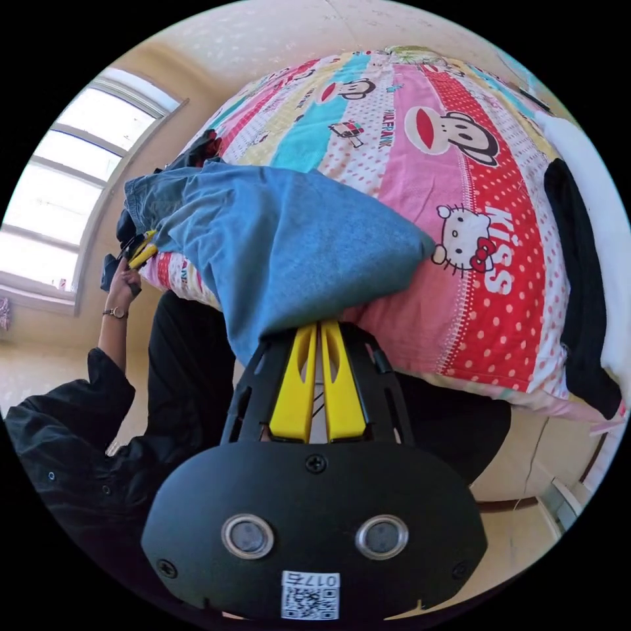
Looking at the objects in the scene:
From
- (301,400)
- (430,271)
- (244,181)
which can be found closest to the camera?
(301,400)

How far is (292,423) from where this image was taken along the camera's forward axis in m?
0.061

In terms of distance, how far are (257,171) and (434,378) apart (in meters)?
0.365

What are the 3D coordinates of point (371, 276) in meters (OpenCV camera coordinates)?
(0.038, -0.030, 0.116)

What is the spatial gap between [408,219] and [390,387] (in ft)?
0.529

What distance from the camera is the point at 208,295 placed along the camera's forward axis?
0.262m

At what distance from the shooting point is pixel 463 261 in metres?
0.127

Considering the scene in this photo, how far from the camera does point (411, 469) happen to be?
40mm

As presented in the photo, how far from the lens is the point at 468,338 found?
12.5 cm

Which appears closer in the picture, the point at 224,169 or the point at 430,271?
the point at 430,271

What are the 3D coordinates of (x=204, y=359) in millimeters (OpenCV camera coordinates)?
(-235, 80, 346)

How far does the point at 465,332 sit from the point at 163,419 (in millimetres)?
466

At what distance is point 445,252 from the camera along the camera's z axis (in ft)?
0.439

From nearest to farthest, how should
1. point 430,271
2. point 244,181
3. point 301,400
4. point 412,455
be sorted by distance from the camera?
1. point 412,455
2. point 301,400
3. point 430,271
4. point 244,181

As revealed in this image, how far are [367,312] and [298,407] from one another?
11.3cm

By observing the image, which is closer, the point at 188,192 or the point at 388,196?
the point at 388,196

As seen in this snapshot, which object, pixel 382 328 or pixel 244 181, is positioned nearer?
pixel 382 328

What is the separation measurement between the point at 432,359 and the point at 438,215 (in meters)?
0.137

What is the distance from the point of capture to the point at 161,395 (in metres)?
0.266

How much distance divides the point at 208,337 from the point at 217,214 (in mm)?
259

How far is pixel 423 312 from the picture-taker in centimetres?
14.1

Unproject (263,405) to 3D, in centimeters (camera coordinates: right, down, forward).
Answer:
(-2.0, 3.2, 6.6)

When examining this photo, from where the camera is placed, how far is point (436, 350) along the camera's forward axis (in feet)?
0.460
